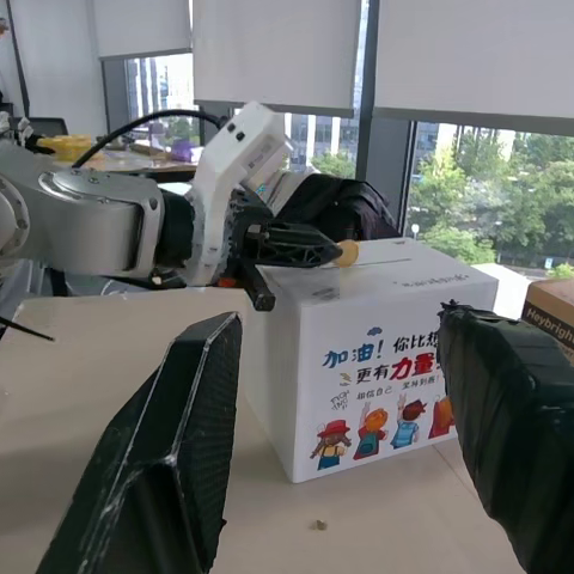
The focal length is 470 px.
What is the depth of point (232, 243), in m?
0.276
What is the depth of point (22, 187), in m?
0.228
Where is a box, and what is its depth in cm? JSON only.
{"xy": [344, 385], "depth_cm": 31.5}
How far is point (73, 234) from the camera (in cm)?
24.3
